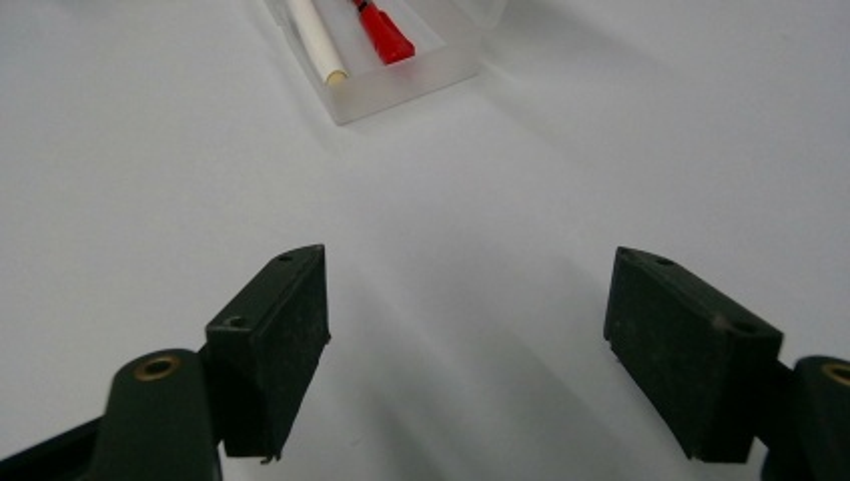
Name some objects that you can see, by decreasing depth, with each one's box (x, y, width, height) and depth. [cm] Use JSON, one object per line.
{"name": "translucent plastic box", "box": [267, 0, 240, 124], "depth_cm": 20.6}
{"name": "red marker", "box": [353, 0, 62, 64], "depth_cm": 19.2}
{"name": "white marker", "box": [289, 0, 60, 84], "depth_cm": 19.0}

